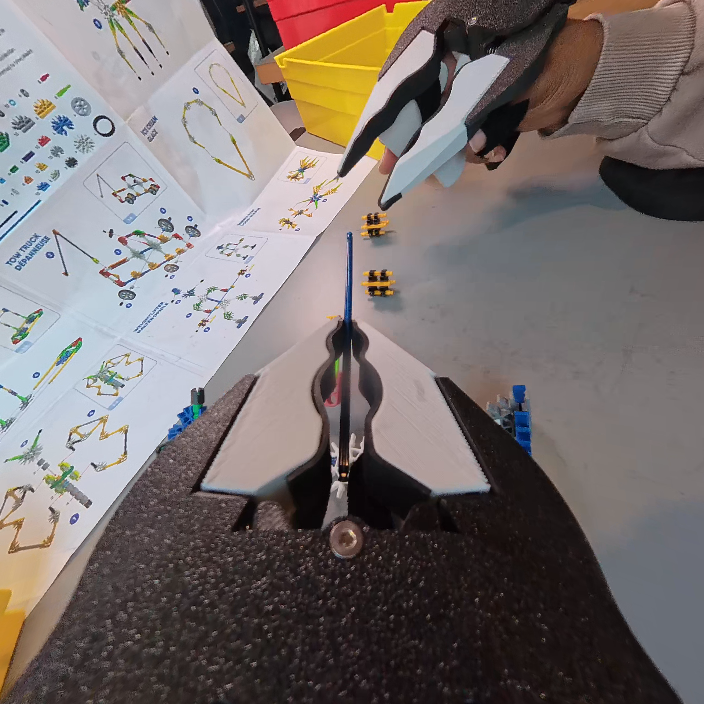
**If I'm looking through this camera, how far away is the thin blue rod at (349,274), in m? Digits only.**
0.154

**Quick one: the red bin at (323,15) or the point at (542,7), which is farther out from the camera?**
red bin at (323,15)

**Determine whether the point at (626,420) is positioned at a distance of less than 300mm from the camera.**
Yep.

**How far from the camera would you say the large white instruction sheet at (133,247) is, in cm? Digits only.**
34.4

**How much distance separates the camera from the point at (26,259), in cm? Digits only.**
27.2

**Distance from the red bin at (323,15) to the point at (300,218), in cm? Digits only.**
47.7

